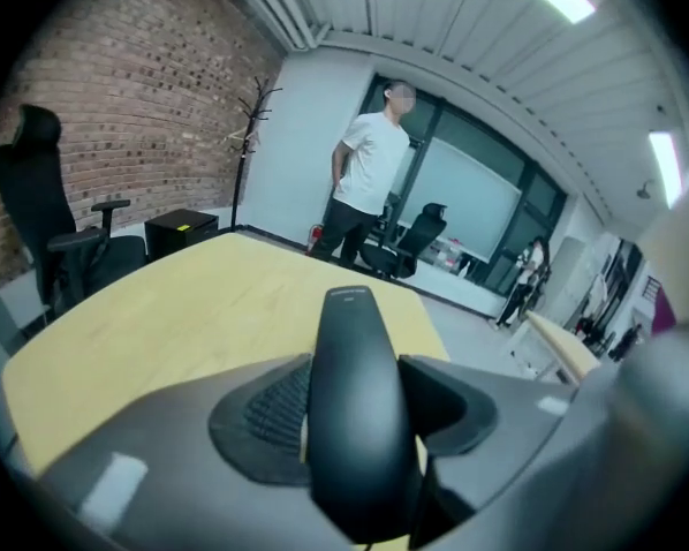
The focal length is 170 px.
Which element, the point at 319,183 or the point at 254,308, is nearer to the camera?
the point at 254,308

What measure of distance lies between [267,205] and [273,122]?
1.09 metres

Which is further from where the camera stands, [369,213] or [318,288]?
[369,213]

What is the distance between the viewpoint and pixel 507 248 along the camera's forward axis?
209.5 cm

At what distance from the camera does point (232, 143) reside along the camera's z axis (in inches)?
57.92

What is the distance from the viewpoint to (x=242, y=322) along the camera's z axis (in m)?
0.23

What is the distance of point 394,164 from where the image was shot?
1.01 m

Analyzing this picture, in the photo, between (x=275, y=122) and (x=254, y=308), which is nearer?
(x=254, y=308)

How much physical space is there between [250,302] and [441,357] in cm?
35.1

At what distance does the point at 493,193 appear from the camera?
183.9cm

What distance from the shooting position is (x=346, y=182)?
3.279 ft

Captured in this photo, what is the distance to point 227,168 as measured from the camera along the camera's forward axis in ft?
5.30

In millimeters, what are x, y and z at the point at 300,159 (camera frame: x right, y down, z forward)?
(-549, -1408, 1850)

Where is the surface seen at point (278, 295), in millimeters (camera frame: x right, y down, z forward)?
(-121, 37, 306)

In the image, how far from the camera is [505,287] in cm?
239.1

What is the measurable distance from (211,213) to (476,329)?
3.69 metres

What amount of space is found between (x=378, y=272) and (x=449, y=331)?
3.652 ft

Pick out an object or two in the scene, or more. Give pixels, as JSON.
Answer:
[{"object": "handset", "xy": [354, 389]}, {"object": "table", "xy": [189, 312]}]
